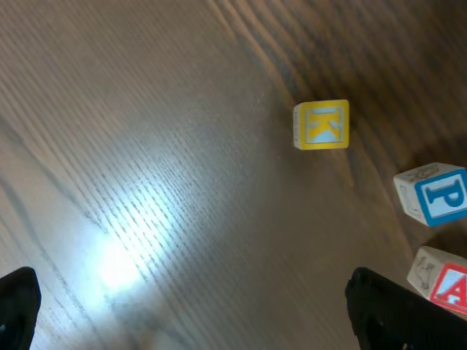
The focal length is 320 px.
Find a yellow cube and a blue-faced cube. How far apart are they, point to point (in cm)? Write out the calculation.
Yellow cube: at (322, 116), depth ≈ 19.8 cm
Blue-faced cube: at (433, 186), depth ≈ 19.2 cm
Difference in the image plane ≈ 7.9 cm
Depth difference = 19.8 − 19.2 = 0.6 cm
Distance = √(difference in the image plane² + depth difference²) = √(7.9² + 0.6²) = 7.9 cm
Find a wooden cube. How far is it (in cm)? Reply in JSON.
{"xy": [448, 278], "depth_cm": 19.8}
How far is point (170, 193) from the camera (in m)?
0.257
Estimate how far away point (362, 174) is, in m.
0.226
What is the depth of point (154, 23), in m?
0.239
